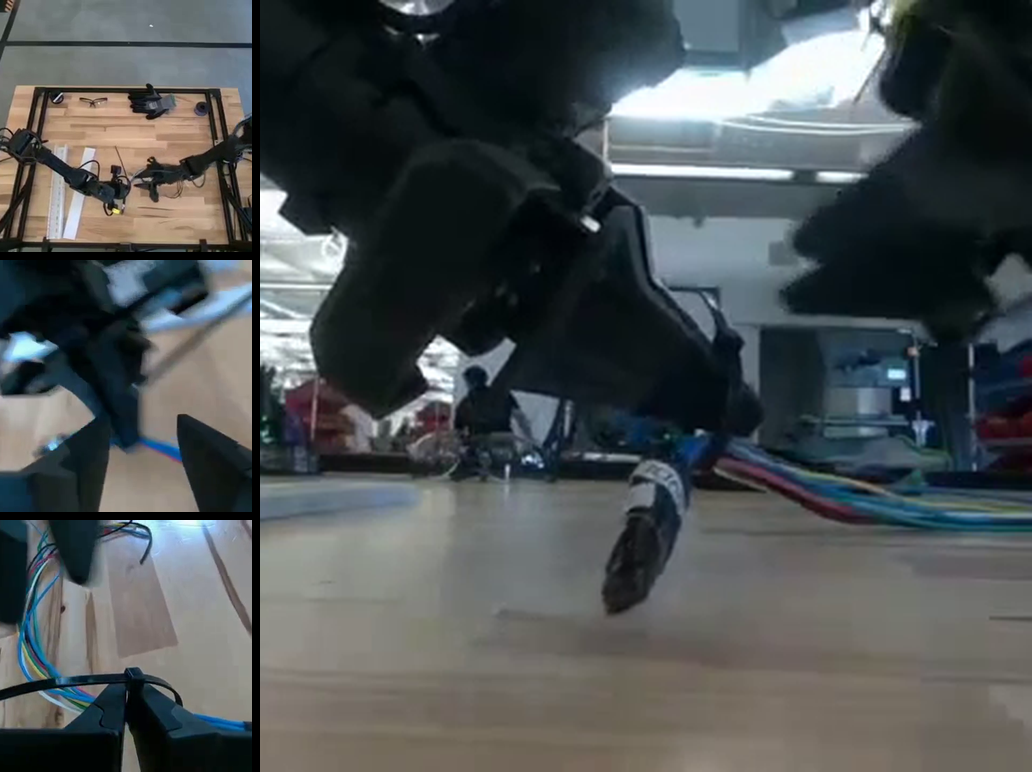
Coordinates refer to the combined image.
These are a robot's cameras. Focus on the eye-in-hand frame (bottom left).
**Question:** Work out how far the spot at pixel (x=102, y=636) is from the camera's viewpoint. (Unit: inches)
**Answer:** 7.3 in

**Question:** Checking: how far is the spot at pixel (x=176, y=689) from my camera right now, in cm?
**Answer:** 14.4 cm

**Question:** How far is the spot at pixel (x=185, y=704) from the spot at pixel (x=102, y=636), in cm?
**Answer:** 8.4 cm

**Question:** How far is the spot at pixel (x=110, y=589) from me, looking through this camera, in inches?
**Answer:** 8.4 in

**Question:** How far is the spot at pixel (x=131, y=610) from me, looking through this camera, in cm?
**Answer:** 19.1 cm

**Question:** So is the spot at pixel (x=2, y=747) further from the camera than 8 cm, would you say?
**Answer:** nope

